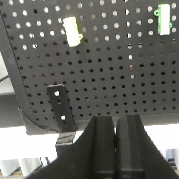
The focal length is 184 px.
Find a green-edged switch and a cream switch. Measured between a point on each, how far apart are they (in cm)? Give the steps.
Green-edged switch: pixel (163, 19), depth ≈ 24.5 cm
Cream switch: pixel (71, 31), depth ≈ 25.7 cm
Gap across the image ≈ 12.5 cm
Depth gap = 25.7 - 24.5 = 1.2 cm
Distance = √(gap across the image² + depth gap²) = √(12.5² + 1.2²) = 12.6 cm
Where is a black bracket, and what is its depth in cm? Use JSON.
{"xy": [60, 108], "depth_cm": 31.9}
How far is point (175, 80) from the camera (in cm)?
29.5
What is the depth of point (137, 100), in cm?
31.2
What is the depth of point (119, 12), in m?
0.260
